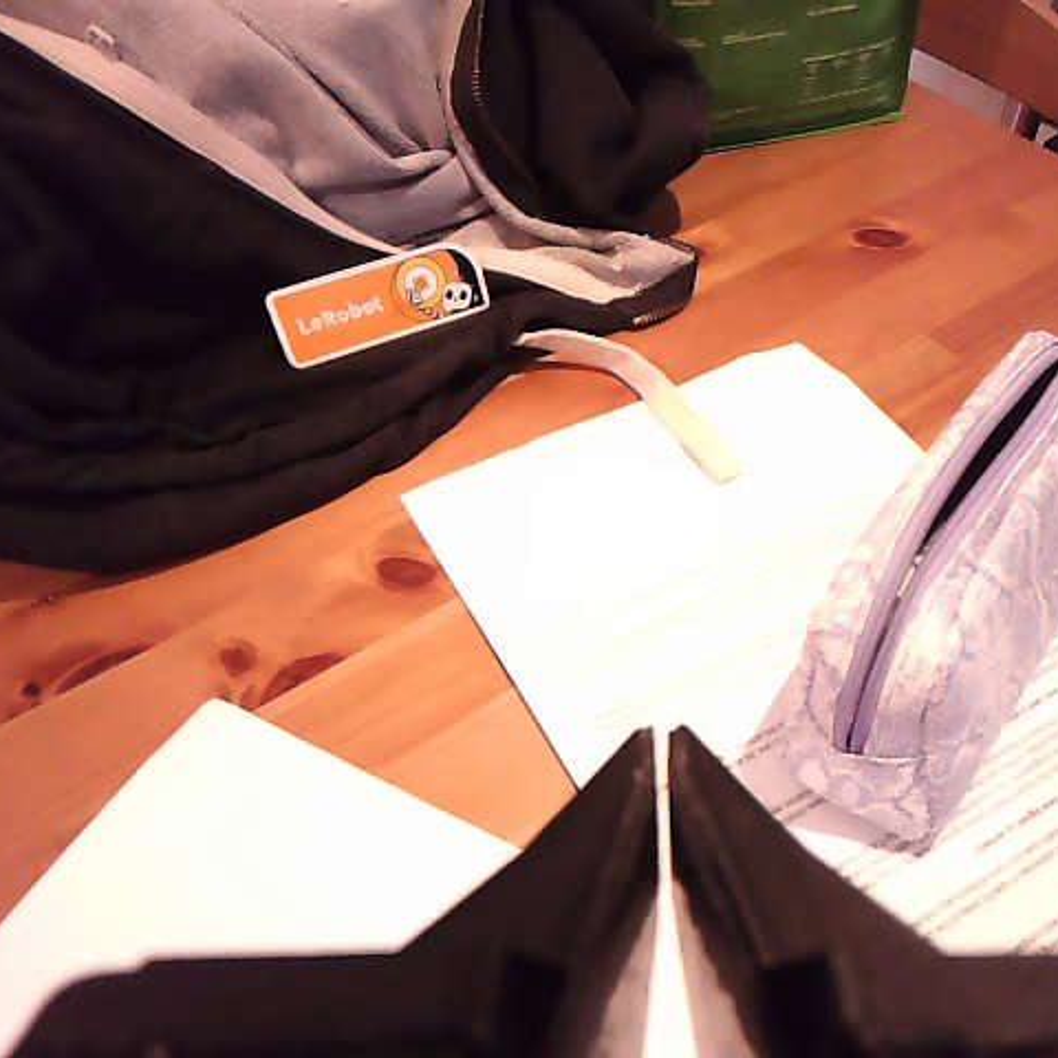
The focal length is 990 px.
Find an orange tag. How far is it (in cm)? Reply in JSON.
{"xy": [375, 303], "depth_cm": 46.6}
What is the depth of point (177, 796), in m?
0.322
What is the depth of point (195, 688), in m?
0.349
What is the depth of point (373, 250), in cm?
47.4
